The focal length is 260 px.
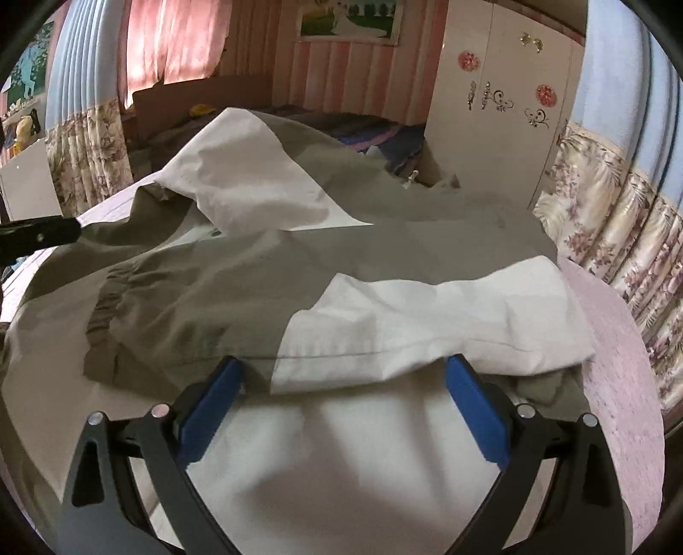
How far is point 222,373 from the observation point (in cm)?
9.1

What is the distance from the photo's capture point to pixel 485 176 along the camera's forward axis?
6.826 feet

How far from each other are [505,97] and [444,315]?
254.1cm

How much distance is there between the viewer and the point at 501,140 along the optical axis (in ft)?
5.921

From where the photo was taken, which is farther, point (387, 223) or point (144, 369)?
point (387, 223)

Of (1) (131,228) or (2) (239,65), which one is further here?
(2) (239,65)

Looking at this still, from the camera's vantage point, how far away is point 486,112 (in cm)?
172.2

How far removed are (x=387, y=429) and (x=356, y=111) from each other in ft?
11.066

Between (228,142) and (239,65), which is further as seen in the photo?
(239,65)

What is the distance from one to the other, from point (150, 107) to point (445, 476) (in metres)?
2.833

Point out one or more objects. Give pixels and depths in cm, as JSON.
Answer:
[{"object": "jacket", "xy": [255, 281], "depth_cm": 17.0}]

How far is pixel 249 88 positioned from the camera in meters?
2.524

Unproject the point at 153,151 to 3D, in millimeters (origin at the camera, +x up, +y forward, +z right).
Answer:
(1085, 1588, -1588)

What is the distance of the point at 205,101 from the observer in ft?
6.724

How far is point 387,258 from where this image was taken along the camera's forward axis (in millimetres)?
218

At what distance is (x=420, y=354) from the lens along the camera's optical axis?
0.125m

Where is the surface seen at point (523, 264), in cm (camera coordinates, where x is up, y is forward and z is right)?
(1.5, 20.1, 16.7)

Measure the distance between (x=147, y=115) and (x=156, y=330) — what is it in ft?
8.668
